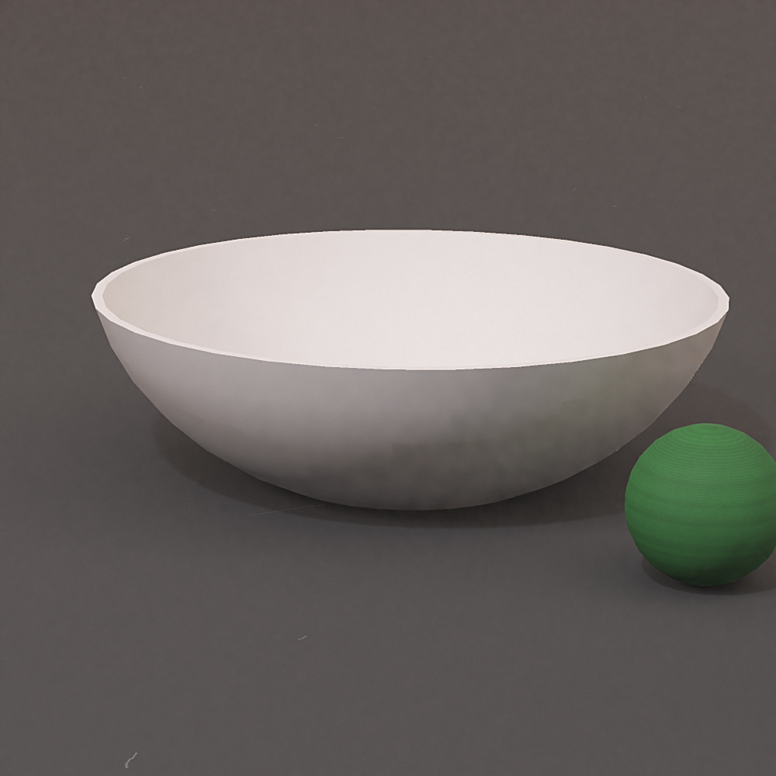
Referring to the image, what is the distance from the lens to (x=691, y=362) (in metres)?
0.627

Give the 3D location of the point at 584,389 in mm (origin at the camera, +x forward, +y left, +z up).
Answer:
(594, -51, 0)

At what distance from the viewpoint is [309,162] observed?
1.212 metres

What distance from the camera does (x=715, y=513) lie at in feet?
1.837

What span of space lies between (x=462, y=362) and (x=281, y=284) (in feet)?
0.209

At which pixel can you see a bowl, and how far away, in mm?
(410, 322), 745 mm

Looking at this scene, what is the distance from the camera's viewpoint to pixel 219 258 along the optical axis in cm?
72.8

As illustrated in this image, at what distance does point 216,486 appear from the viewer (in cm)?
66.1

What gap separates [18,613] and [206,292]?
186mm

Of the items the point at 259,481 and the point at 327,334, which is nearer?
the point at 259,481

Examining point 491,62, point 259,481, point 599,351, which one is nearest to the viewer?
point 259,481

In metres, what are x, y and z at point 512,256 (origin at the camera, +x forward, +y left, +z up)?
(0.744, -0.040, 0.043)

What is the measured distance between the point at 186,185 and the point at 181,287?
0.436 meters

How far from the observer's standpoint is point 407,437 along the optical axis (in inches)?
23.28

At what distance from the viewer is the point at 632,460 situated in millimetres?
689

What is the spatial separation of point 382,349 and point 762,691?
0.253 metres

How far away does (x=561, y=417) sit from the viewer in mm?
597

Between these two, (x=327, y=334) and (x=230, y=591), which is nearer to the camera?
(x=230, y=591)
